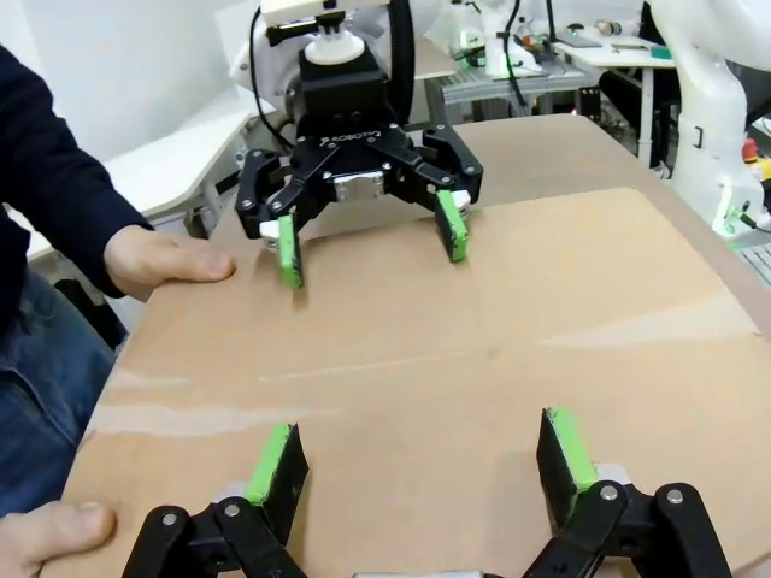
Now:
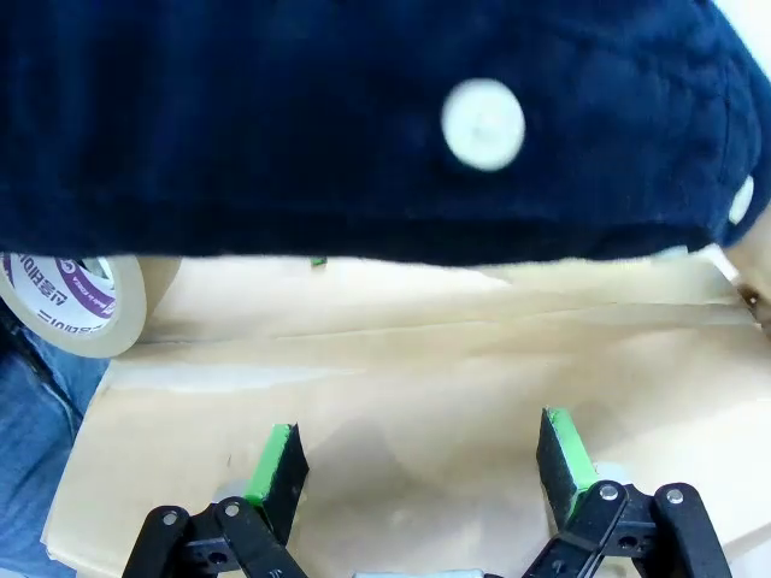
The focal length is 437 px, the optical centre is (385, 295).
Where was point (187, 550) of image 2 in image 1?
on the gripper
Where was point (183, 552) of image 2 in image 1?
on the gripper
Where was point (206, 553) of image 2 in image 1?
on the gripper
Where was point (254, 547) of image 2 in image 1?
on the gripper
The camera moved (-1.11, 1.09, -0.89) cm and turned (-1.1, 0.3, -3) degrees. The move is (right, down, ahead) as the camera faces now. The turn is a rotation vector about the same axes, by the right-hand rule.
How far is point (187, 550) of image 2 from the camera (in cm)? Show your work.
In image 1: it moves with the camera, so can't triangulate
Depth by eye ≈ 8.3 cm
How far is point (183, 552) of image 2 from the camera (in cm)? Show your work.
In image 1: it moves with the camera, so can't triangulate
Depth by eye ≈ 8.2 cm
